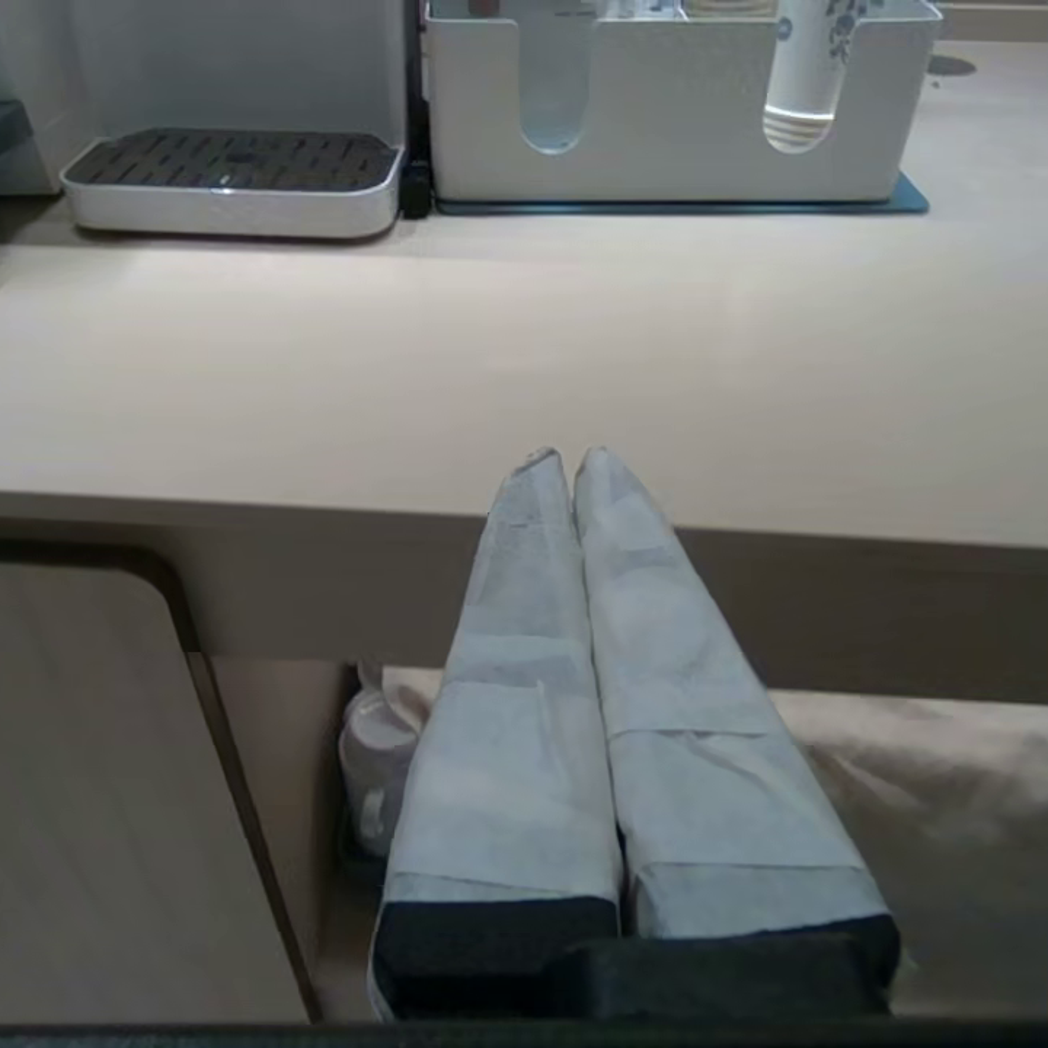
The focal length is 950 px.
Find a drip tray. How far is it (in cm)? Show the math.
Pixel: (235, 184)
Edges: (64, 178), (397, 188)
Span in the image = √((397 − 64)² + (188 − 178)²) = 333 px
True span ≈ 19.0 cm
Depth = focal length × true span ÷ span in the image = 950 × 19.0 ÷ 333 = 54.2 cm
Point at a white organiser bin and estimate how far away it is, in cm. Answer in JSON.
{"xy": [676, 137], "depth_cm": 54.4}
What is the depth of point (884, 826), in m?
0.675
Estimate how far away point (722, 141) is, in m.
0.546
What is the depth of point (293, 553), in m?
0.387
